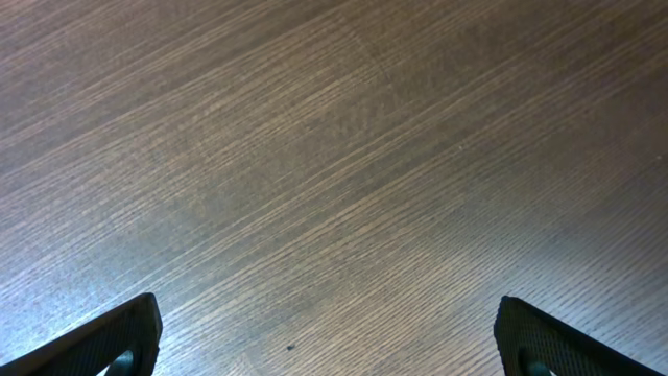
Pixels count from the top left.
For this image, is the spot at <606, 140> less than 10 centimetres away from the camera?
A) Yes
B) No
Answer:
B
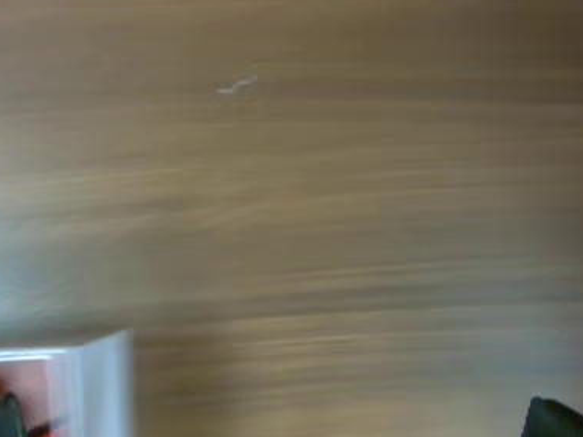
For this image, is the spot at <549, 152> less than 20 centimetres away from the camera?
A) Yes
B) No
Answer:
B
